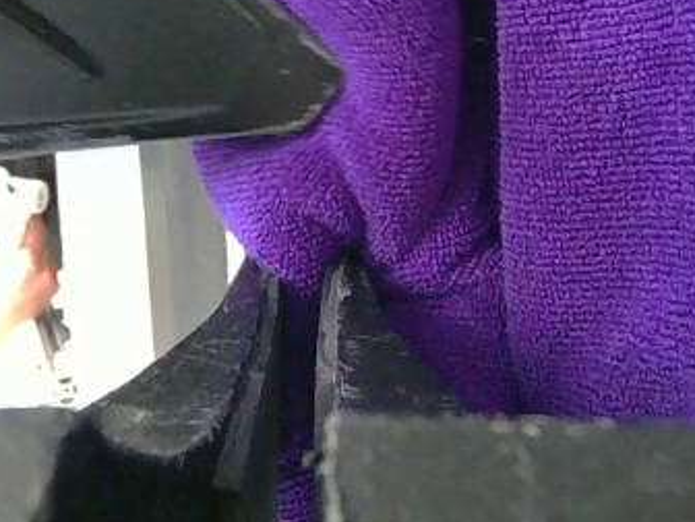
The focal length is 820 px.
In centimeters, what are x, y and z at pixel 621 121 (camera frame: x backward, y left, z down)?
(-10.5, -3.6, -1.8)

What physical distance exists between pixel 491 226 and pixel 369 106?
2.9cm

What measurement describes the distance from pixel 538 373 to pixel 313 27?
6.3 cm

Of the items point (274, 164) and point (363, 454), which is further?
point (274, 164)

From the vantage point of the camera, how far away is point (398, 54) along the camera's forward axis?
0.113m

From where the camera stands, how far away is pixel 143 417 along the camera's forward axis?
0.250ft

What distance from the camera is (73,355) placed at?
79.7cm

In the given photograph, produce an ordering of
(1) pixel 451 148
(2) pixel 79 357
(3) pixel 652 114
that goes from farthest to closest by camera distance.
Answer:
(2) pixel 79 357 → (1) pixel 451 148 → (3) pixel 652 114

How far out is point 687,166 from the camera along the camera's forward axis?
9.9 centimetres

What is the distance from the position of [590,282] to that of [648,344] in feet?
0.036

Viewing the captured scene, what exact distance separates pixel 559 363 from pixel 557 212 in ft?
0.079

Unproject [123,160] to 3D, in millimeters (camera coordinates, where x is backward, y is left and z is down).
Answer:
(-452, 126, -56)

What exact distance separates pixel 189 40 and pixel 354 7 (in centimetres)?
2.4

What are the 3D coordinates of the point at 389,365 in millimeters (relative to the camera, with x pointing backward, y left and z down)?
(-92, -5, 11)

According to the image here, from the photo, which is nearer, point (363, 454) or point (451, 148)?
point (363, 454)

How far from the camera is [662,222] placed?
0.104 meters

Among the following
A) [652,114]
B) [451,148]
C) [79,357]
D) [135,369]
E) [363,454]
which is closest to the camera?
[363,454]

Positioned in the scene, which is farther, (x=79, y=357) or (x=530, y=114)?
(x=79, y=357)

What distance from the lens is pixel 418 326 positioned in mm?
132

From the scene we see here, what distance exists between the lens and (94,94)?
11.4 cm

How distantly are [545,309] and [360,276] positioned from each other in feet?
0.092

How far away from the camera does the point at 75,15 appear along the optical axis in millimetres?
109

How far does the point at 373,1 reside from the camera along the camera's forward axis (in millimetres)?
111
